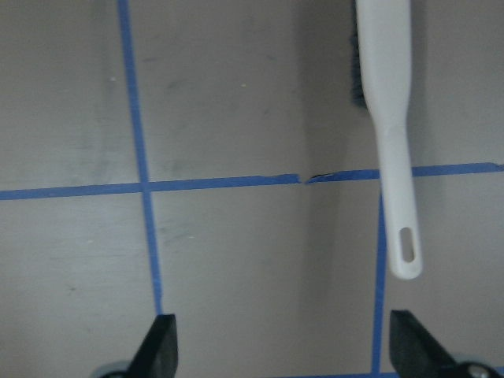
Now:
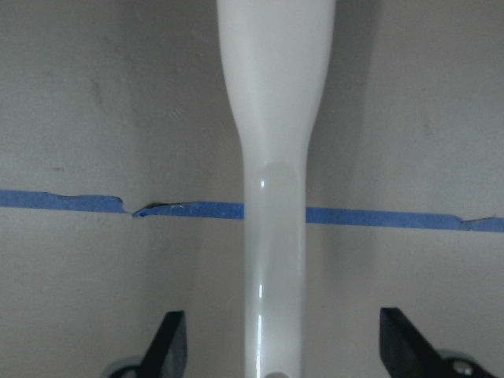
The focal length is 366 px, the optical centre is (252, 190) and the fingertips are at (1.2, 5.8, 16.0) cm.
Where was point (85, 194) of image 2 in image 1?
[279, 174]
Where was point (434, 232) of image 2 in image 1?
[480, 175]
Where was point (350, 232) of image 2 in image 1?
[430, 180]
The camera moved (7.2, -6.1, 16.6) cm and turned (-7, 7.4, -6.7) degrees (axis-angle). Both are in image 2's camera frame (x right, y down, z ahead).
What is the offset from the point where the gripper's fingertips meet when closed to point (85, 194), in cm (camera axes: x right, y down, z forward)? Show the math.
In image 1: (279, 174)
Lens distortion: small
With the camera's turn undone = (279, 174) rotated by (7, -7.4, 6.7) degrees = (236, 129)
Shift in x = 236 - 85 = 151 px
Pixels from centre = 236 - 252 = -16 px
Depth = (focal length * move right - pixels from centre * move ahead) / shift = (366 * 7.2 - (-16) * 16.6) / 151 = (2635.2 - (-265.6)) / 151 = 2900.8 / 151 = 19.2 cm
Right of the camera = (x - centre x) * depth / focal length = (85 - 252) * 19.2 / 366 = -8.8 cm
Down from the camera = (y - centre y) * depth / focal length = (194 - 190) * 19.2 / 366 = 0.2 cm
Offset = (right, down, depth) - fingertips = (-8.8, 0.2, 19.2) - (1.2, 5.8, 16.0) = (-10.0, -5.6, 3.2) cm
Would closing now pinch that exact spot? no
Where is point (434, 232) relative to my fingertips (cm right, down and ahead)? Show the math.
In image 1: (480, 175)
Lens distortion: small
With the camera's turn undone = (480, 175) rotated by (7, -7.4, 6.7) degrees = (423, 155)
Shift in y = 155 - 232 = -77 px
Pixels from centre = 155 - 190 = -35 px
Depth = (focal length * move down - pixels from centre * move ahead) / shift = (366 * (-6.1) - (-35) * 16.6) / (-77) = (-2232.6 - (-581)) / (-77) = -1651.6 / (-77) = 21.4 cm
Right of the camera = (x - centre x) * depth / focal length = (434 - 252) * 21.4 / 366 = 10.6 cm
Down from the camera = (y - centre y) * depth / focal length = (232 - 190) * 21.4 / 366 = 2.5 cm
Offset = (right, down, depth) - fingertips = (10.6, 2.5, 21.4) - (1.2, 5.8, 16.0) = (9.4, -3.3, 5.4) cm
Would closing now pinch that exact spot? no
